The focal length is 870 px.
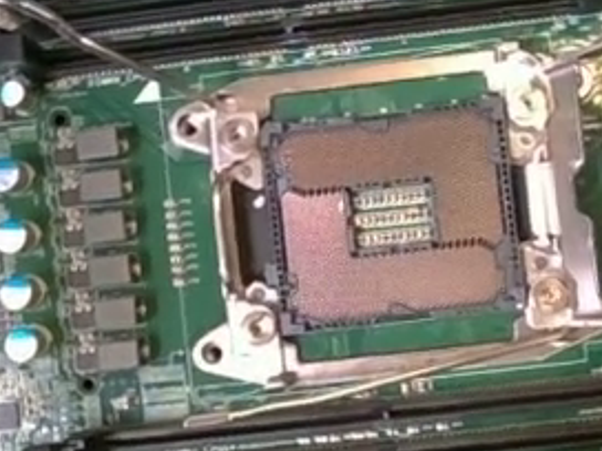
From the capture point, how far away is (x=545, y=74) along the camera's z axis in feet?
0.663

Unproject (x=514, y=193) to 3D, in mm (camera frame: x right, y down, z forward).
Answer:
(52, -8, 210)

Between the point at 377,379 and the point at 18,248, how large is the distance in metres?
0.092

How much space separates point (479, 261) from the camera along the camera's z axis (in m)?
0.208

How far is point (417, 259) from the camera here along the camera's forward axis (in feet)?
0.689

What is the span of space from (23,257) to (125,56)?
0.185 feet

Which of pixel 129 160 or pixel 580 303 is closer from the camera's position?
pixel 580 303

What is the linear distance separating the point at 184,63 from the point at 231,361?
0.246 ft

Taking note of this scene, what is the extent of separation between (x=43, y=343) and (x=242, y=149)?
6.8cm

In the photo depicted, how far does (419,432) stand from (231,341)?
51 millimetres

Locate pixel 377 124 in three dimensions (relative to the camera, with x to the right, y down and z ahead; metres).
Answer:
(0.019, -0.024, 0.213)

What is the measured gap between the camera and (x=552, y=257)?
20.5 cm

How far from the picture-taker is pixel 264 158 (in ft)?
0.704

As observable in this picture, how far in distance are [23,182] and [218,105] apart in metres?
0.052

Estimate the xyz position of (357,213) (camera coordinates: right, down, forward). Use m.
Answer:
(0.014, -0.003, 0.214)

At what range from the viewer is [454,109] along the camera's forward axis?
212 mm

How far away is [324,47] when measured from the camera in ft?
0.717

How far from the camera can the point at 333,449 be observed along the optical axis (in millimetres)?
210

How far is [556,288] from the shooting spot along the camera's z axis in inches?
8.01
